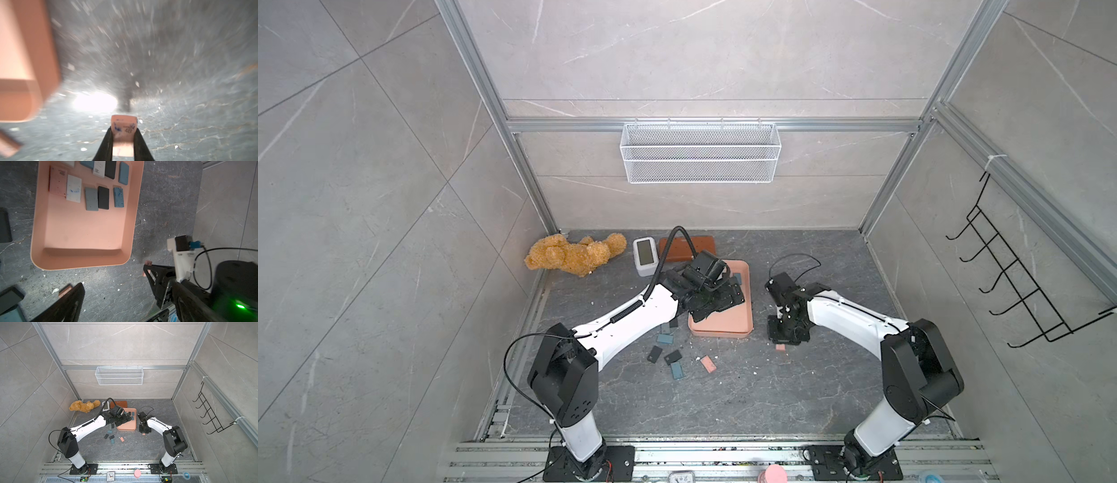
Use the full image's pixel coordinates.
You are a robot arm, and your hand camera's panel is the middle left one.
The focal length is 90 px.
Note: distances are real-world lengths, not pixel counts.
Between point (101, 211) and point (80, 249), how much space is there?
0.094 m

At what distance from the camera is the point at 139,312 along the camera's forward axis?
343 millimetres

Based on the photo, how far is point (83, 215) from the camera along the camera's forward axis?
0.197 meters

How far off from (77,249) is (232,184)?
70.1 cm

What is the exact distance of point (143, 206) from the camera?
0.290 metres

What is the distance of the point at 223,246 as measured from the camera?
1.478 ft

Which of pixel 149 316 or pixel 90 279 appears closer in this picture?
pixel 90 279

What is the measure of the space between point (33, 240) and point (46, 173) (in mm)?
107

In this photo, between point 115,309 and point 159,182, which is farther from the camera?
point 159,182

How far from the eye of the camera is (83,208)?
7.70 inches

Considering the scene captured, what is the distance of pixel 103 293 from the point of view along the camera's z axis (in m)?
0.250

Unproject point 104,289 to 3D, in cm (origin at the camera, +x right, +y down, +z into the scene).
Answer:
(-6.6, 13.2, 25.1)

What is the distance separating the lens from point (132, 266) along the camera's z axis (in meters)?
0.294

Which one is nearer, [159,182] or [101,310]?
[101,310]

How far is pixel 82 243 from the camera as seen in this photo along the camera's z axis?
0.670ft

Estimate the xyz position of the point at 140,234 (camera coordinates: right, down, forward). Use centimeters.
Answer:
(3.9, -1.1, 29.4)

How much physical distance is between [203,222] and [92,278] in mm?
618
